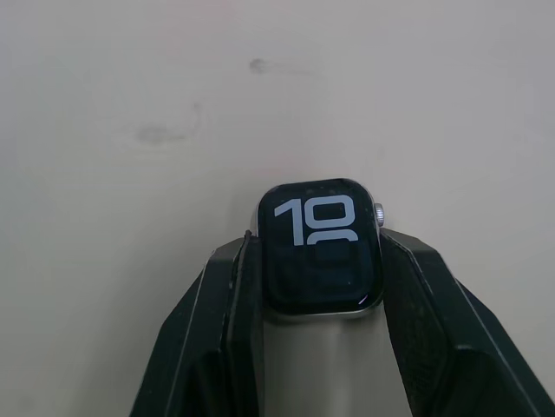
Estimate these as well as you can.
Along the viewing direction, how far away is the point at (x=268, y=203)? Looks like 9.6 centimetres.
please estimate depth for the point at (x=209, y=223) Roughly 10.5 centimetres.
Has the point at (x=208, y=126) got more than 20 centimetres of space between it and the camera? nope
